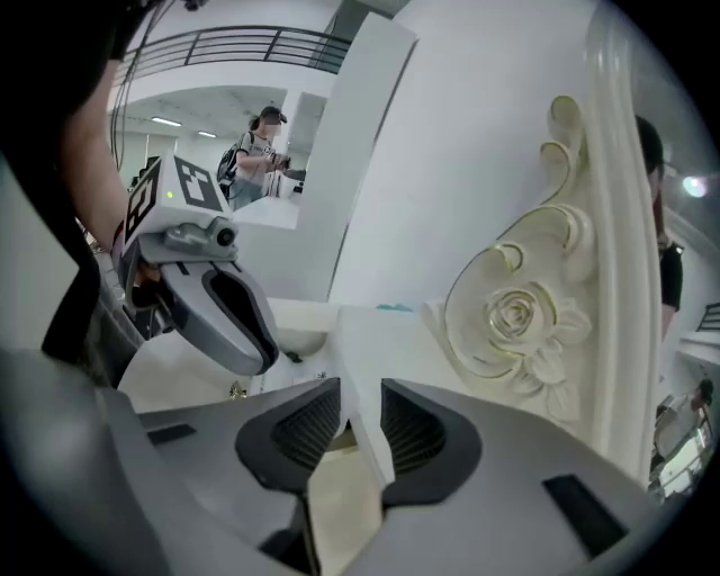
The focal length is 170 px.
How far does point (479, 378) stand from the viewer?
0.474 feet

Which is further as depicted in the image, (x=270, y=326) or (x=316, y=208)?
(x=316, y=208)

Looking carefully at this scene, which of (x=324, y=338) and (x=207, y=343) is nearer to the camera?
(x=207, y=343)

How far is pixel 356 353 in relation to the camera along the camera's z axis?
162mm

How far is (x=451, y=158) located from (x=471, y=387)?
37.3cm

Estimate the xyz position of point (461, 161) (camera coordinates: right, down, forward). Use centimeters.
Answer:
(17.9, -23.0, 22.8)

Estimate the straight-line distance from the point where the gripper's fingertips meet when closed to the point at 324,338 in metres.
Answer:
0.117

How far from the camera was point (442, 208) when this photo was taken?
272mm

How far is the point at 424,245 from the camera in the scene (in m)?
0.307

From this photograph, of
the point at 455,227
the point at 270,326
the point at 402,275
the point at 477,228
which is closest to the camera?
the point at 270,326

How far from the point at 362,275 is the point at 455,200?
37.3 cm

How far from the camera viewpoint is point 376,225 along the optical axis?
523mm

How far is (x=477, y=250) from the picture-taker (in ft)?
0.675

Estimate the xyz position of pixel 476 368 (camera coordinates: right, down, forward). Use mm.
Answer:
(123, 80, 150)

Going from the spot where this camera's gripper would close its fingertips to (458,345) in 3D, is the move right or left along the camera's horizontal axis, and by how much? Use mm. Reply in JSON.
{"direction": "right", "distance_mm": 121}

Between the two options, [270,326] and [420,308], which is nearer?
[270,326]

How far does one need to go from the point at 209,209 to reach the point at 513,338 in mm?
280

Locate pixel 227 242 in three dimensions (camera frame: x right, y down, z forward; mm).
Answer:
(-122, -46, 131)

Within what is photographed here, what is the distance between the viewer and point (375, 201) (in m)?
0.549

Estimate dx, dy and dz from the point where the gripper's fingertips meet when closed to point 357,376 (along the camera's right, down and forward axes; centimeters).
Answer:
(0.5, 2.1, 3.5)

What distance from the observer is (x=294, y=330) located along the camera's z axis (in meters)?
0.195

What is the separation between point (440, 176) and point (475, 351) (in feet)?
1.040

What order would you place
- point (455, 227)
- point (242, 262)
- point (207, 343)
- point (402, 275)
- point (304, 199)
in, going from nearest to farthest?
point (207, 343) < point (455, 227) < point (402, 275) < point (304, 199) < point (242, 262)

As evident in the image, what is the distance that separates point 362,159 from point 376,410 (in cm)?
85.6

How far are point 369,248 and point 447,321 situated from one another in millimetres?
408

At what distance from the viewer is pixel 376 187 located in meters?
0.556

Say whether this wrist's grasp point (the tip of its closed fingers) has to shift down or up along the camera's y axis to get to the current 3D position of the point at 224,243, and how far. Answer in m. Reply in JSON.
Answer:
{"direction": "up", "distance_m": 0.098}
